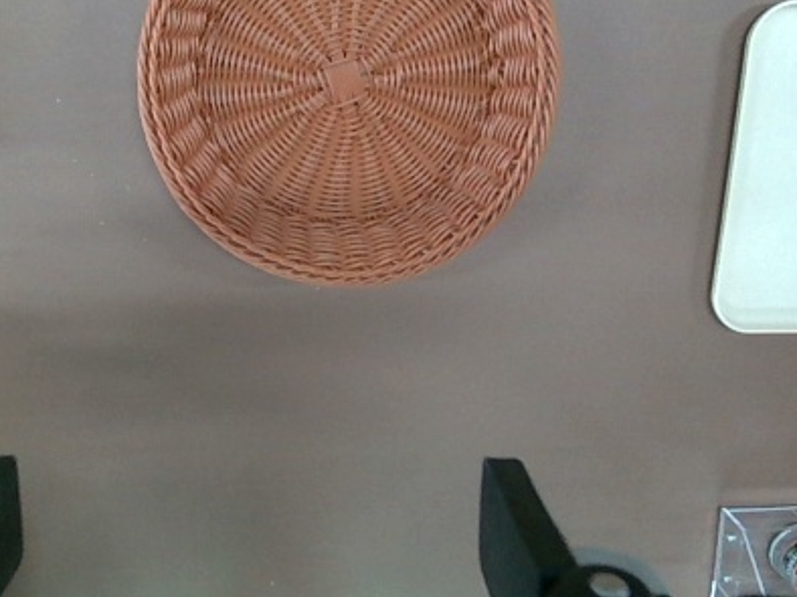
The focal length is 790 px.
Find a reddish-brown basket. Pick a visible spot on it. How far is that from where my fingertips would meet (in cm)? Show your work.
Where the fingertips would meet: at (256, 470), depth ~ 16.3 cm
Reddish-brown basket: at (352, 55), depth ~ 57.9 cm
Ahead = object depth - fingertip depth = 57.9 - 16.3 = 41.6 cm
Right of the fingertips ~ 4.0 cm
Down from the fingertips ~ -17.3 cm
Total distance = sqrt(ahead**2 + right**2 + down**2) = sqrt(41.6**2 + 4.0**2 + (-17.3)**2) = 45.2 cm
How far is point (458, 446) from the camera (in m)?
0.671
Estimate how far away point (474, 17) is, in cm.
57.4
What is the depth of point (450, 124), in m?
0.592
